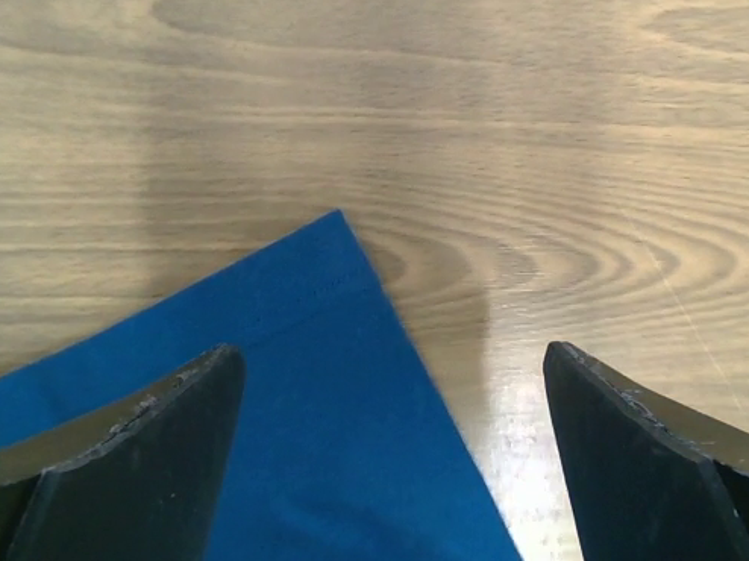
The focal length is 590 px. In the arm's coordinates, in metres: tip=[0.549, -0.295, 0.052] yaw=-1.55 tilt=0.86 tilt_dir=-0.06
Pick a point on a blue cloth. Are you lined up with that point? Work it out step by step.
Blue cloth: pixel (360, 535)
Spot straight below the gripper: (378, 332)
Error right in the picture ~ -0.006 m
Error up in the picture ~ -0.065 m
Picture right, in the arm's axes = (cos(yaw), sin(yaw)) = (cos(-1.55), sin(-1.55)) = (0.021, -1.000)
Picture up, in the arm's axes = (-sin(yaw), cos(yaw)) = (1.000, 0.021)
Move = error right * picture right + error up * picture up = -0.006 * (0.021, -1.000) + (-0.065) * (1.000, 0.021) = (-0.065, 0.005) m
New position = tip + move = (0.549, -0.295) + (-0.065, 0.005) = (0.484, -0.290) m
Distance to move = sqrt((-0.065)**2 + 0.005**2) = 0.065 m
Lined up (within 0.02 m)? 0.065 >= 0.02, so no
